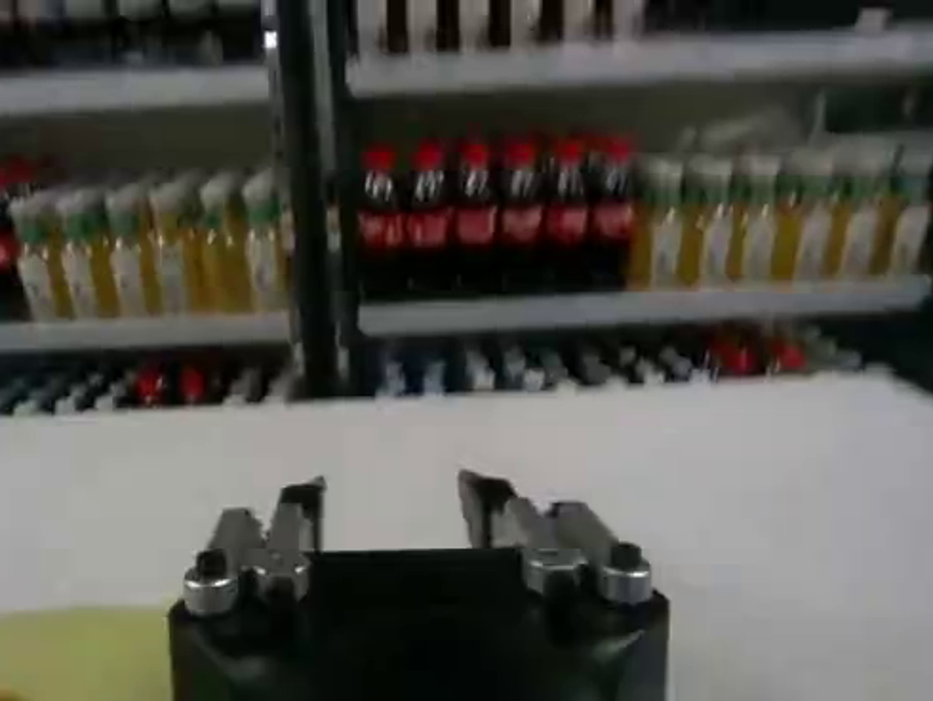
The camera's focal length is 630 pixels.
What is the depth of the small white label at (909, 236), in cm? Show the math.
Physical size ≈ 10.0 cm
Edges: (899, 272), (918, 206)
Size in pixels = √((918 − 899)² + (272 − 206)²) = 69 px
Distance from the camera = focal length × physical size / size in pixels = 630 × 10.0 / 69 = 91.3 cm
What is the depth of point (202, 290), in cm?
100.9
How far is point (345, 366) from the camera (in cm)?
94.1
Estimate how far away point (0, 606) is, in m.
0.30
